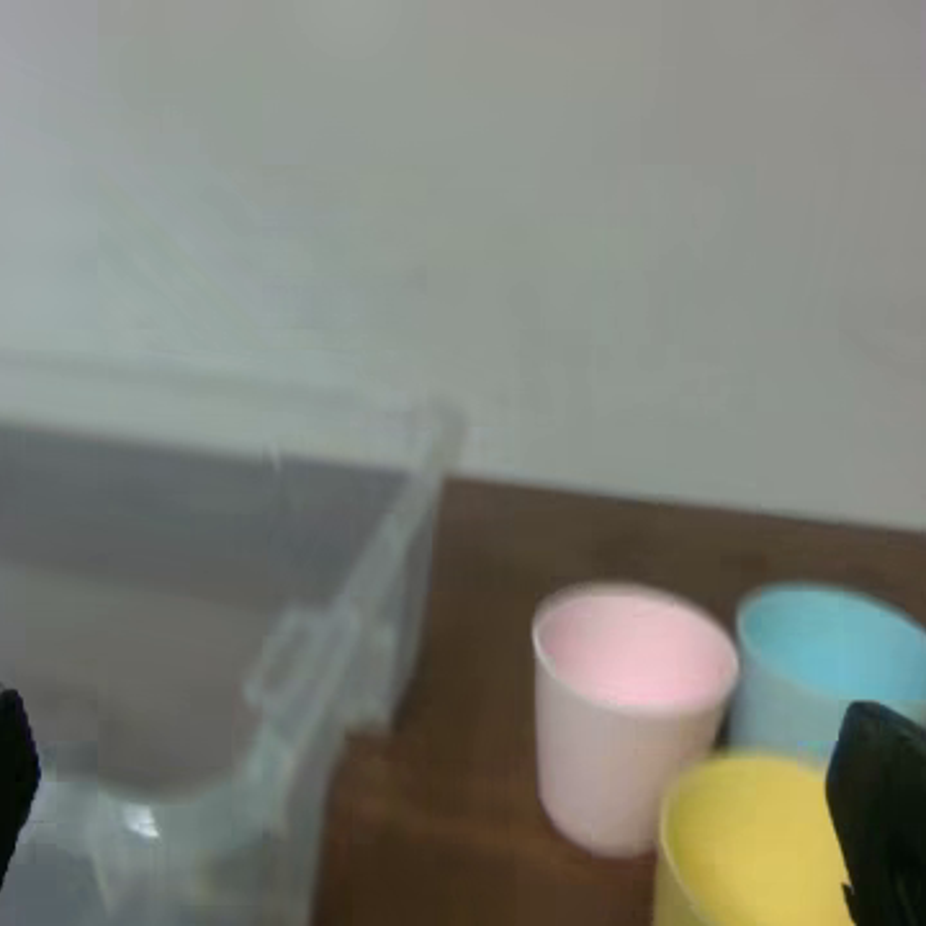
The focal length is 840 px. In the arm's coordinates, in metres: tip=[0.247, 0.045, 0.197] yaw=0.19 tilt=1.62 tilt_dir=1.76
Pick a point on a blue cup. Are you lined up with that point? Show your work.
Blue cup: at (834, 652)
Going straight down, the gripper lands: below the image
Error right in the image ≈ 0.172 m
Error up in the image ≈ 0.227 m
Image right, in the arm's axes = (cos(yaw), sin(yaw)) = (cos(0.19), sin(0.19)) = (0.982, 0.189)
Image up, in the arm's axes = (-sin(yaw), cos(yaw)) = (-0.189, 0.982)
Move = error right · image right + error up · image up = 0.172 · (0.982, 0.189) + 0.227 · (-0.189, 0.982) = (0.126, 0.255) m
Goal = tip + move = (0.247, 0.045) + (0.126, 0.255) = (0.373, 0.300) m
Distance to move = √(0.126² + 0.255²) = 0.284 m
Lined up (within 0.02 m)? 0.284 ≥ 0.02, so no
